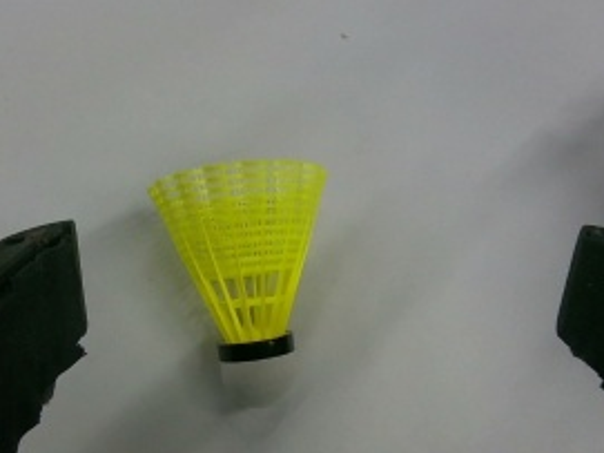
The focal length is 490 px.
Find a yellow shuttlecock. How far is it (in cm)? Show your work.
Location: (246, 257)
Endpoints: (238, 161), (238, 360)
Span in pixels = 360 - 161 = 199 px
True span ≈ 6.4 cm
Distance from the camera = focal length × true span / span in pixels = 490 × 6.4 / 199 = 15.8 cm
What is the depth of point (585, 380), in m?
0.20
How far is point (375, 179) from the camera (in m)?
0.23
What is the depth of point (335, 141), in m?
0.23
